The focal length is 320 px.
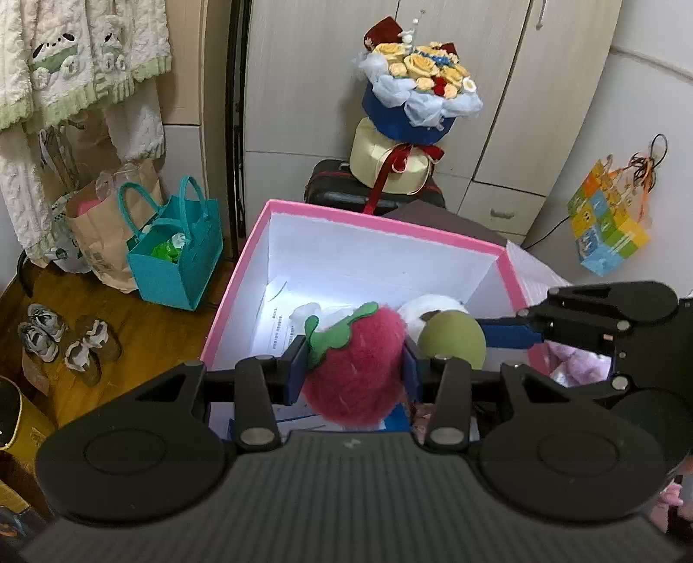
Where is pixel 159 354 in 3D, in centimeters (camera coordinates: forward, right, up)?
(91.1, -63.0, -28.9)

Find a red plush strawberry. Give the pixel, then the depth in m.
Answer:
(356, 368), 0.128 m

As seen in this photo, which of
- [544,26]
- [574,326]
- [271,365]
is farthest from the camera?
[544,26]

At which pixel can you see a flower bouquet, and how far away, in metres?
(416, 100), 0.525 metres

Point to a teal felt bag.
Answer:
[177, 259]

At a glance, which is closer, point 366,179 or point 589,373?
point 589,373

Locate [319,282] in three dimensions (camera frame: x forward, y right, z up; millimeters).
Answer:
(302, -28, -14)

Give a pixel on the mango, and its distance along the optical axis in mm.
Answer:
(452, 340), 153 mm

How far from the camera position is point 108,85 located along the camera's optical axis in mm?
517

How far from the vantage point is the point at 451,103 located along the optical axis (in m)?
0.543

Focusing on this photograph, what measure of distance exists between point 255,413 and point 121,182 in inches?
38.03

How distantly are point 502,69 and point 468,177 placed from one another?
374 mm

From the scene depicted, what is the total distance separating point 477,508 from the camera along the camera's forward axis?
38 mm

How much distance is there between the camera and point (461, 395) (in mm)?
76

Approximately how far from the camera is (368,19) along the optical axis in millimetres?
623

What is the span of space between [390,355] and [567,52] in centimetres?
106.4

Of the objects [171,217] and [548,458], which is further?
[171,217]

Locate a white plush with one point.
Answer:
(433,307)

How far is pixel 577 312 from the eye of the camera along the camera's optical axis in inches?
5.65

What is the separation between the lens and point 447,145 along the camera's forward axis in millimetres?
888

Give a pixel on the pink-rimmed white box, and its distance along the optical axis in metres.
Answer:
[372,223], 0.256 metres

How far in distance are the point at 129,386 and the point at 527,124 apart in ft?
4.935

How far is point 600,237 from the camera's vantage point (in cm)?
64.5
